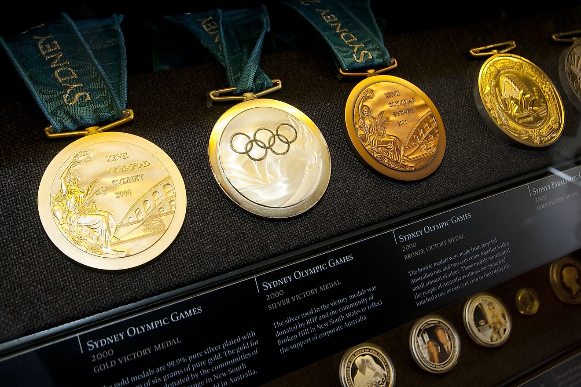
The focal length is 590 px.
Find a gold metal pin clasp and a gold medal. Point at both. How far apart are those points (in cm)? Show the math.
Gold metal pin clasp: pixel (92, 129), depth: about 29.1 cm
Gold medal: pixel (112, 201), depth: about 28.2 cm
Difference in the image plane: about 3.8 cm
Depth difference = 29.1 - 28.2 = 0.9 cm
Distance = sqrt(difference in the image plane^2 + depth difference^2) = sqrt(3.8^2 + 0.9^2) = 3.9 cm
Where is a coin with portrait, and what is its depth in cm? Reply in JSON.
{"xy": [435, 344], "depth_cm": 32.8}
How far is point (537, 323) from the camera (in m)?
0.352
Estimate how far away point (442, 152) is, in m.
0.338
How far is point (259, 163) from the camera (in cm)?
30.5
